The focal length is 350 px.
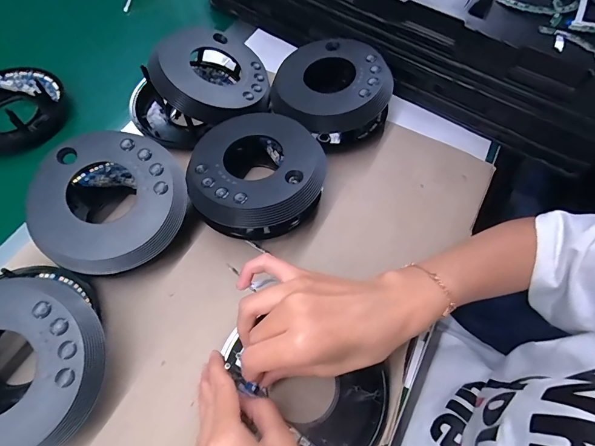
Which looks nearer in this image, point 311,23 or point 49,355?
point 49,355

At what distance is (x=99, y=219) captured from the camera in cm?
34.8

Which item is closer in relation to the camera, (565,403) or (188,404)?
(565,403)

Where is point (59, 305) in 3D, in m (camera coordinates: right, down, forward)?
(-0.172, 0.059, 0.256)

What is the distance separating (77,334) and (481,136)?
0.44 m

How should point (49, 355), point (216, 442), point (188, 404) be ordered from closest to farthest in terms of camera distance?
point (216, 442)
point (49, 355)
point (188, 404)

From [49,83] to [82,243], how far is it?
0.26m

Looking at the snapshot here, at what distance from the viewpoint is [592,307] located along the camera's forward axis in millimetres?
269

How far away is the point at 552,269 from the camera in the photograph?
28.6 cm

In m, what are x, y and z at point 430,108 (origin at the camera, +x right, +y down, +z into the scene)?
(0.160, -0.138, 0.427)

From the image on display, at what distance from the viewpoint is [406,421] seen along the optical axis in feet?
1.22

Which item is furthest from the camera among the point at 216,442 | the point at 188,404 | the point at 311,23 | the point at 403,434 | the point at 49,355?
the point at 311,23

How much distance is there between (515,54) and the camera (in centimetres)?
33.2

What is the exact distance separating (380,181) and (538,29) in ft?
0.77

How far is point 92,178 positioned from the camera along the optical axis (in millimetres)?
356

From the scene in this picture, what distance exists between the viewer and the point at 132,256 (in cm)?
29.5

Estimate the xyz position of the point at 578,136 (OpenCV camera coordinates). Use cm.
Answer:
(27.6, -8.6, 34.9)

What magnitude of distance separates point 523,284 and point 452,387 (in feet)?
0.53

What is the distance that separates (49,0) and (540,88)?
1137 mm

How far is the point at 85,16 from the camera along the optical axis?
96.8 cm

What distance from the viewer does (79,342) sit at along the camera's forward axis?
249 mm

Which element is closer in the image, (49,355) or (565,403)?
(565,403)

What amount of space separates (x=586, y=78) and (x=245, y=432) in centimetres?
39.9
